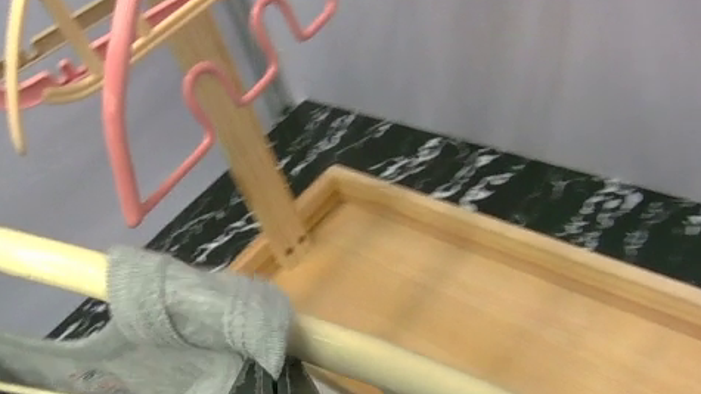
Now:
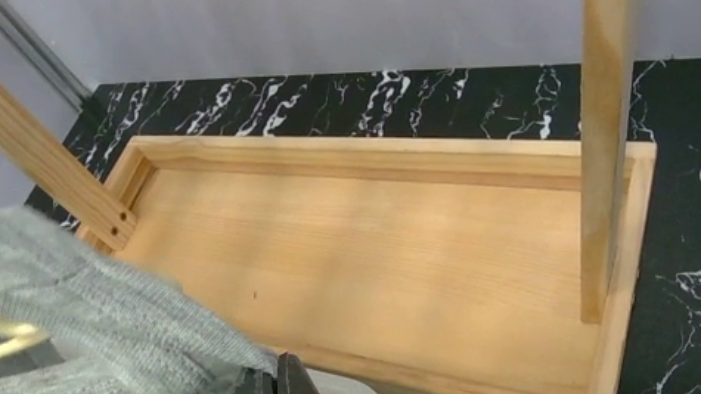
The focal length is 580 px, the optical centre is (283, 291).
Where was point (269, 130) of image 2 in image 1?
[468, 201]
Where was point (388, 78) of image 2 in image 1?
[613, 189]
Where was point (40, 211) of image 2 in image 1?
[218, 204]
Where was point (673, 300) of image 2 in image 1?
out of view
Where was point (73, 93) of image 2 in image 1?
[277, 99]
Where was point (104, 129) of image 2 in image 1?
[298, 144]
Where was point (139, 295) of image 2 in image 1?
moved
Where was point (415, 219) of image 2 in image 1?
[608, 348]
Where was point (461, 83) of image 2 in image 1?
[695, 219]
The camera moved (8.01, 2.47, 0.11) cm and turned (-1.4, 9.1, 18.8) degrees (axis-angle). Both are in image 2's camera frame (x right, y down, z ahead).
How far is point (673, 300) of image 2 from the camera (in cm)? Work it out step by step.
Match in image 1: out of view, so can't triangulate
Estimated depth ≈ 42.9 cm
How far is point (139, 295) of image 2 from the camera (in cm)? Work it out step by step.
Match in image 1: it moved, so can't triangulate
Estimated depth ≈ 14.4 cm
